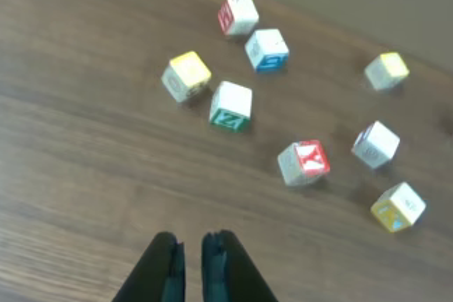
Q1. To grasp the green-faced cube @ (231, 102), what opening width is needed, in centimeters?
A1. Around 3.4 centimeters, I'd say.

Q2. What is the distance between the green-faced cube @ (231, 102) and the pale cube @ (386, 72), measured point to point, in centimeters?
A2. Around 21.0 centimeters, point to point.

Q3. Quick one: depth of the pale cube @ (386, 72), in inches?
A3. Roughly 20.1 inches.

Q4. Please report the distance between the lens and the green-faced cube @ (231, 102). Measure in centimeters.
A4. The green-faced cube @ (231, 102) sits about 41.1 centimeters away.

